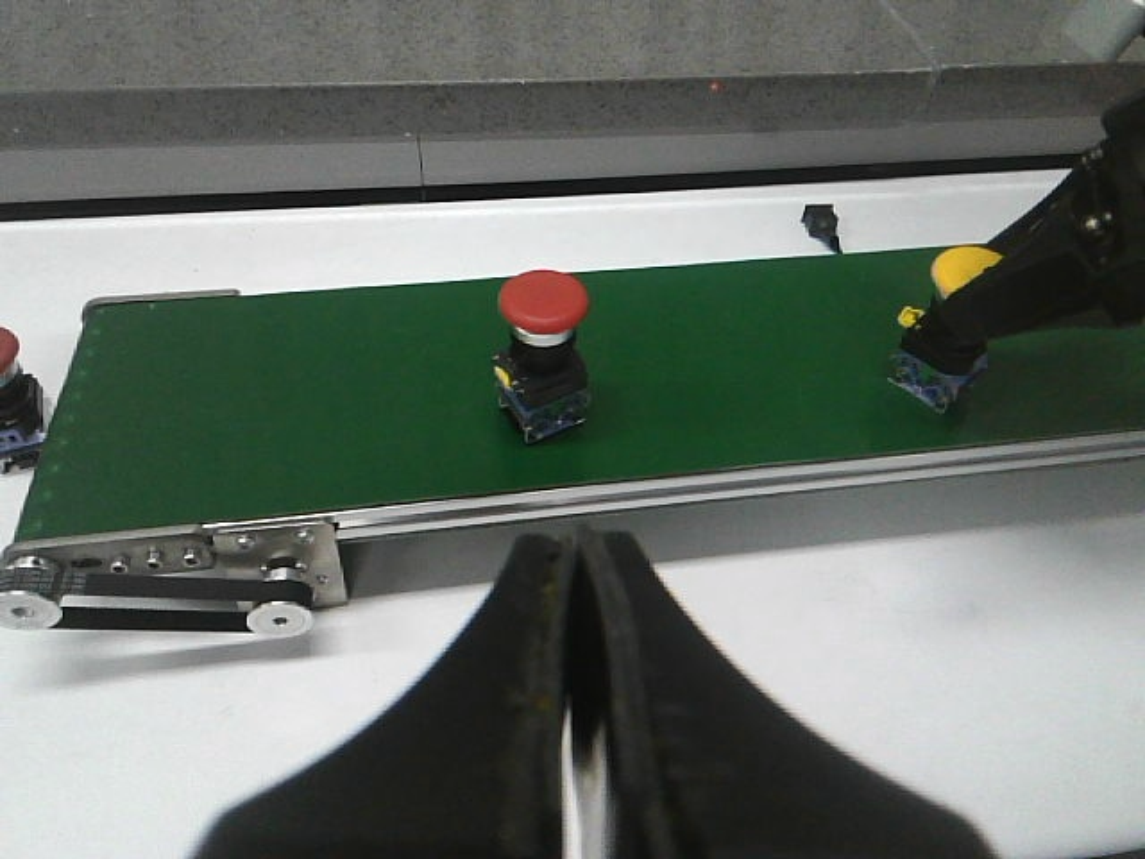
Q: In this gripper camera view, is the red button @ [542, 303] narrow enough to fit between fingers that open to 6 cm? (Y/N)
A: Y
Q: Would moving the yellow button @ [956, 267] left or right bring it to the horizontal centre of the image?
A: left
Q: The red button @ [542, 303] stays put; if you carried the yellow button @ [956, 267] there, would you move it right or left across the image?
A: left
